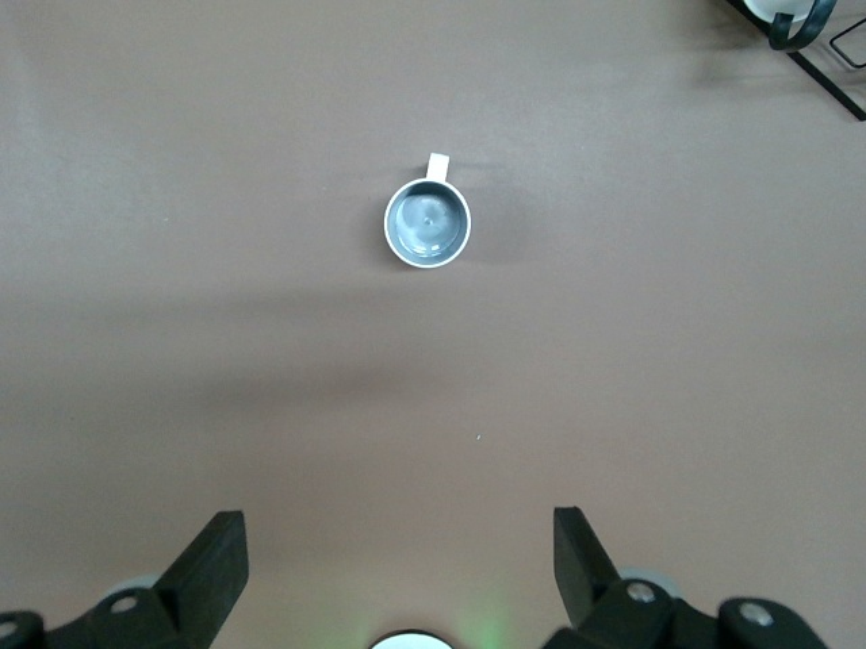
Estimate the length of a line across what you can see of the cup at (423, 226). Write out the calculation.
Physical span ≈ 9.1 cm
Opposite edges: (398, 254), (457, 191)
Span in pixels = √((457 - 398)² + (254 - 191)²) = 86 px
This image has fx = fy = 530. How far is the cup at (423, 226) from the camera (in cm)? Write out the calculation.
Depth = focal length · physical span / span in pixels = 530 · 9.1 / 86 = 56.1 cm
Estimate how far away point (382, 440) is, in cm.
64.6
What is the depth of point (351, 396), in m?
0.634
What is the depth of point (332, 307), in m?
0.610
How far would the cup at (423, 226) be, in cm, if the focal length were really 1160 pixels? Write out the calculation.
Depth = focal length · physical span / span in pixels = 1160 · 9.1 / 86 = 122.7 cm
